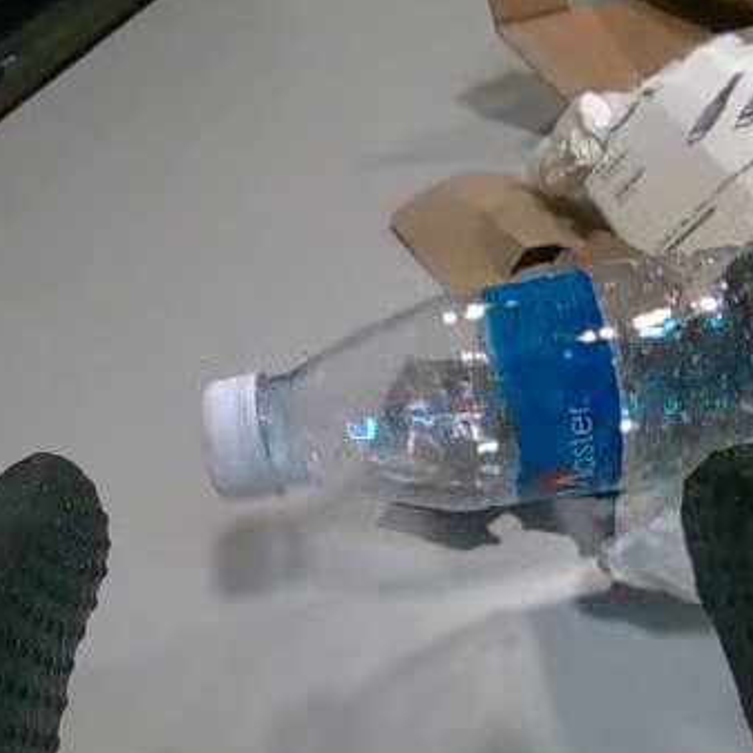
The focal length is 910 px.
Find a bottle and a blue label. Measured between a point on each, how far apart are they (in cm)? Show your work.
Bottle: at (598, 382), depth ≈ 18.6 cm
Blue label: at (553, 353), depth ≈ 18.9 cm
Offset across the image ≈ 1.0 cm
Depth offset = 18.9 - 18.6 = 0.3 cm
Distance = √(offset across the image² + depth offset²) = √(1.0² + 0.3²) = 1.0 cm
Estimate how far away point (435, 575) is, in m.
0.245
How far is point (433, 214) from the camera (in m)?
0.386
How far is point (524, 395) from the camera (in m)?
0.191
